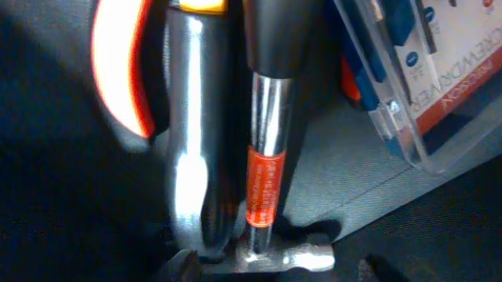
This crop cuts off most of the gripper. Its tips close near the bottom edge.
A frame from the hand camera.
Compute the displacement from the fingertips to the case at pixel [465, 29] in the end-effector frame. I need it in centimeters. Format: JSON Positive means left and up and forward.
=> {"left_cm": -5, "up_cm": 6, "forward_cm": 3}
